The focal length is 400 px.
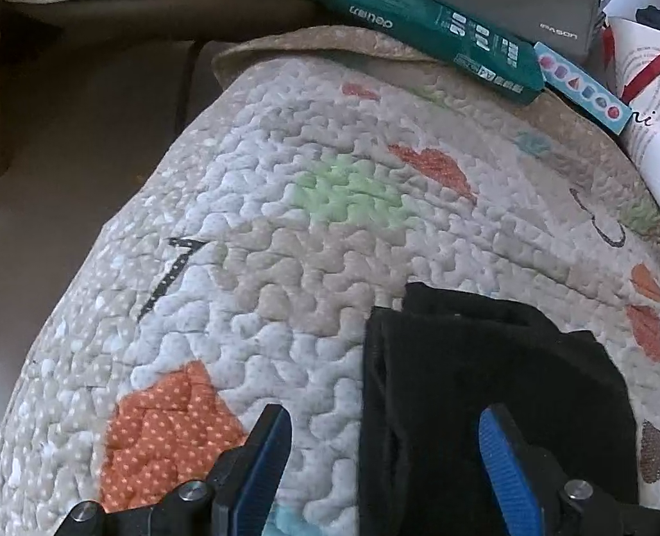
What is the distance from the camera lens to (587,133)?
0.52 metres

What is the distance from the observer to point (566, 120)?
1.663ft

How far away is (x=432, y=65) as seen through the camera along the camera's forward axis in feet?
1.56

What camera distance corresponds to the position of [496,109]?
494mm

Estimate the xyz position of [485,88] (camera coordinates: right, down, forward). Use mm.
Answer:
(207, -259, 484)

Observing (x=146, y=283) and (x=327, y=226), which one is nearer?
(x=146, y=283)

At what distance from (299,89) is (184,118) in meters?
0.35

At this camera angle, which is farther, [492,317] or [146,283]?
[492,317]

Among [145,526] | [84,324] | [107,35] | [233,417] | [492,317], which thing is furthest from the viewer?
[107,35]

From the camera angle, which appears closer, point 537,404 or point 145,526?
point 145,526

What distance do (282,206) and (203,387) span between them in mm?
132

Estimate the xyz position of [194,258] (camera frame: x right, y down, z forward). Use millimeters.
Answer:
(-80, -7, 223)

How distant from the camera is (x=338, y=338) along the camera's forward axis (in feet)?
0.71

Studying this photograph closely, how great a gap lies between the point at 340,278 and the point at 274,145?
5.22 inches

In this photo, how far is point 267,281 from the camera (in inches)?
8.83

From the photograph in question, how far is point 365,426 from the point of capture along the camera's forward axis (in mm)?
182

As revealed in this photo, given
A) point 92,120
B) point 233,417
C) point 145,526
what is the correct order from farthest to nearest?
point 92,120 > point 233,417 > point 145,526

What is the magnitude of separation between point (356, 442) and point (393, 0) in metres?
0.52

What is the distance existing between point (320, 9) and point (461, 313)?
448 mm

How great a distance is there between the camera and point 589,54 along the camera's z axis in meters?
0.52

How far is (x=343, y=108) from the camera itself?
0.37m

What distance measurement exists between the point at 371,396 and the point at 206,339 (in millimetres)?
89

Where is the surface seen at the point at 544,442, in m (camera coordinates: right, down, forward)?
(0.108, 0.088, 0.165)
